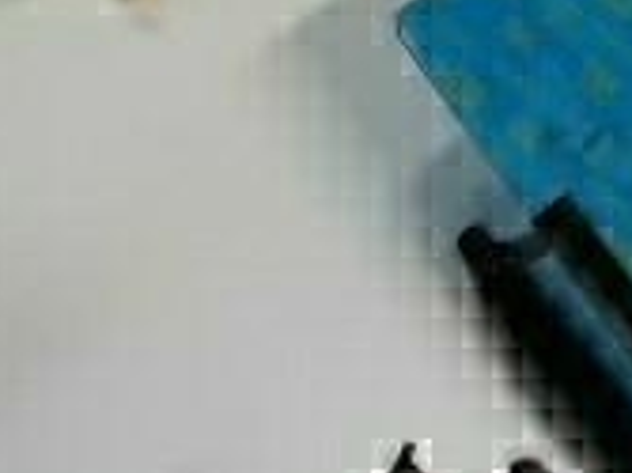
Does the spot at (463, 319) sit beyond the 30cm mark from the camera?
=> Yes.
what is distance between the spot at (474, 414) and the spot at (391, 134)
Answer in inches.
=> Looks like 3.7in.
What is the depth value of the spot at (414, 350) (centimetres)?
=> Roughly 37.6cm.
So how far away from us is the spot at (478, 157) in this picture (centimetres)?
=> Somewhere near 37.0cm.
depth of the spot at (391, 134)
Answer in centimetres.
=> I'd say 37.1cm.
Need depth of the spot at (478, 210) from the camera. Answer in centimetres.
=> 37.2cm from the camera.
